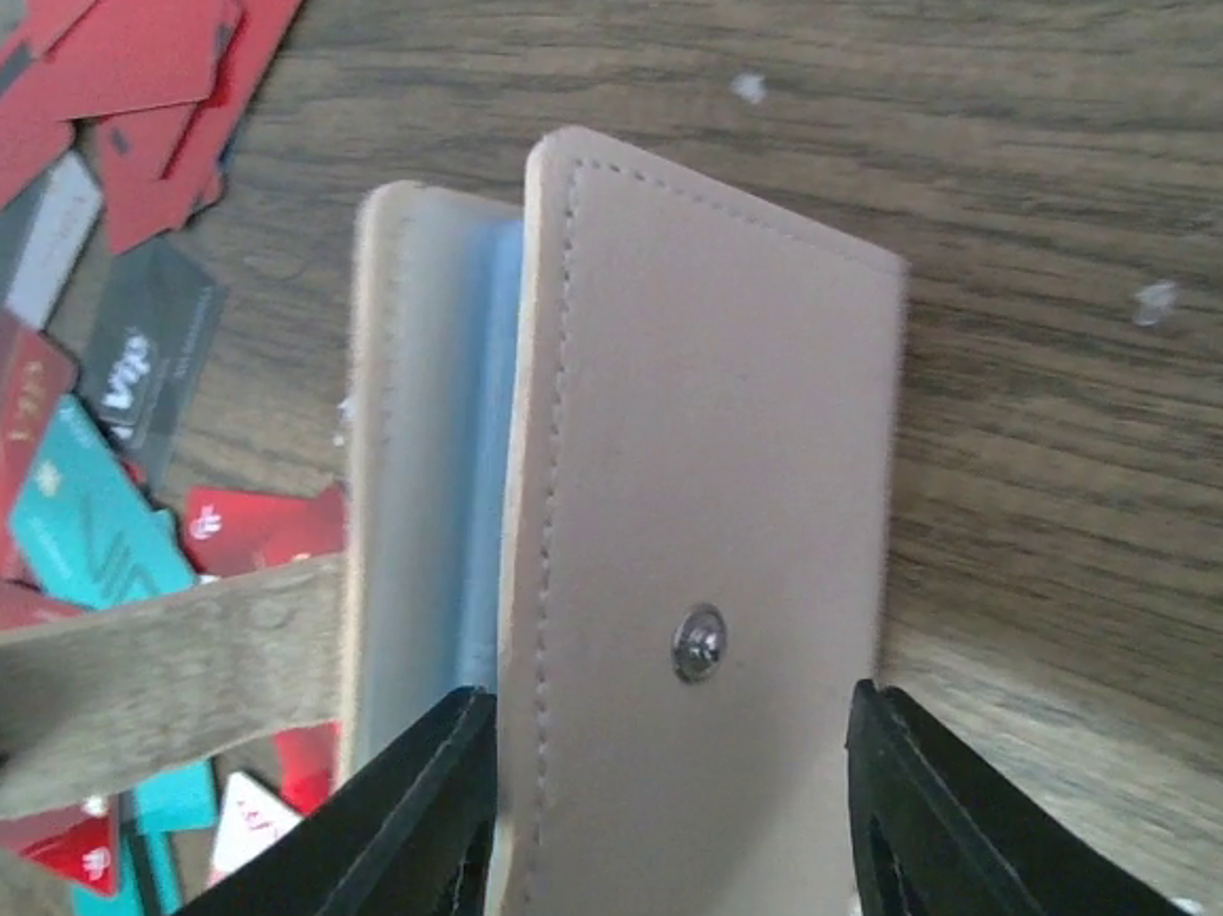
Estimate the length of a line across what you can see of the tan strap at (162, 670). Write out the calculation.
Real span: about 1.7 cm
Edges: (147, 601), (184, 762)
Span in pixels = sqrt((184 - 147)^2 + (762 - 601)^2) = 165 px
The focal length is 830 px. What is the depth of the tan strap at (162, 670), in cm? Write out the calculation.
Distance from the camera = focal length * real span / span in pixels = 830 * 1.7 / 165 = 8.6 cm
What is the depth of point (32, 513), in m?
0.259
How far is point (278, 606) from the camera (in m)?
0.085
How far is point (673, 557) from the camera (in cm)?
9.1
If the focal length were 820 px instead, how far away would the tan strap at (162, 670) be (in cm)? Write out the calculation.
Distance from the camera = focal length * real span / span in pixels = 820 * 1.7 / 165 = 8.4 cm
